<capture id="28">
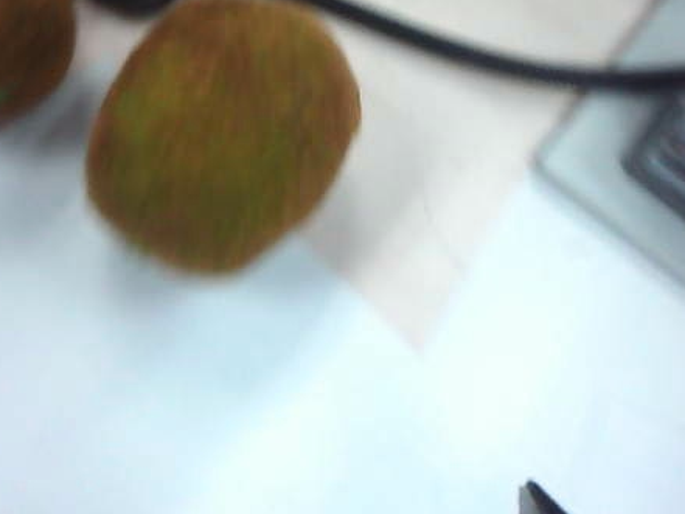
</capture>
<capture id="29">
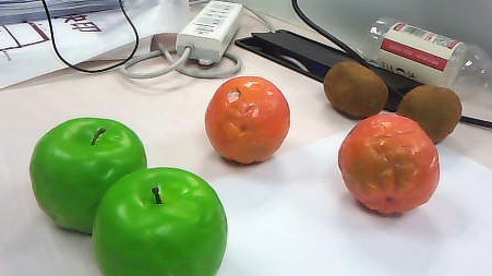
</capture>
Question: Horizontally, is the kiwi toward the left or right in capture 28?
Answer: Left

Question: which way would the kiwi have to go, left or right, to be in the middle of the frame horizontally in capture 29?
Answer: Left

